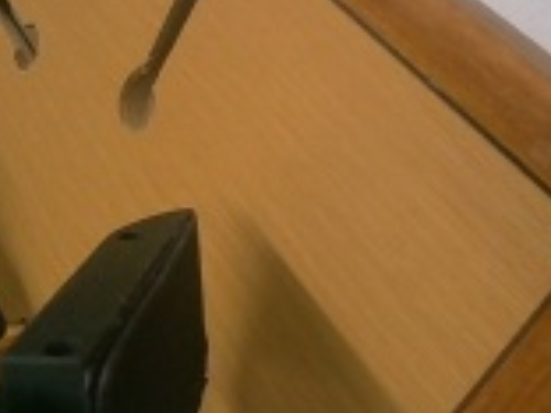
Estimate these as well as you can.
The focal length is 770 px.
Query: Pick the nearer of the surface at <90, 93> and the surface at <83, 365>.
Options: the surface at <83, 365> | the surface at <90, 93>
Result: the surface at <83, 365>
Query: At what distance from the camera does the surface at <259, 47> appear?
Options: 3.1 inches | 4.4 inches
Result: 4.4 inches
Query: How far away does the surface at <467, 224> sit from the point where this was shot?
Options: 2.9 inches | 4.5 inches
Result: 2.9 inches
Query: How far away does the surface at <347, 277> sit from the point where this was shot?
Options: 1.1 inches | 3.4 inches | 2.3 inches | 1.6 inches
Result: 3.4 inches
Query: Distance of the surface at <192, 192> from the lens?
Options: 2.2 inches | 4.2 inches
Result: 4.2 inches
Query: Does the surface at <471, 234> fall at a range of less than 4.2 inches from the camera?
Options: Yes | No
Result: Yes
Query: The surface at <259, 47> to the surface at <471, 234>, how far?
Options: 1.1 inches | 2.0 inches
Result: 2.0 inches
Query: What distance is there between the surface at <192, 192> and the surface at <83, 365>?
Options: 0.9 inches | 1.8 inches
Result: 1.8 inches
